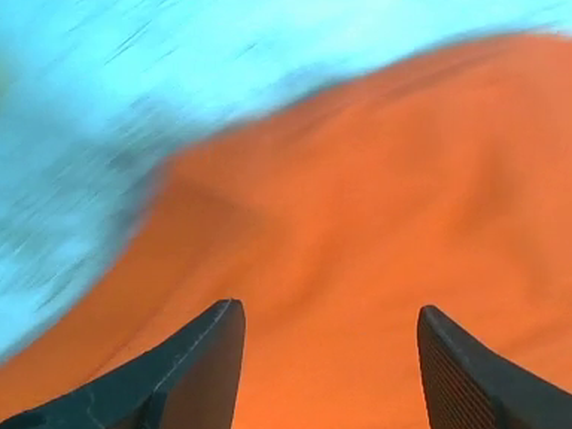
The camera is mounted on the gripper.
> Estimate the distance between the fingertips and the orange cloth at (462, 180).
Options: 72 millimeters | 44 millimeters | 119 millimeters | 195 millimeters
119 millimeters
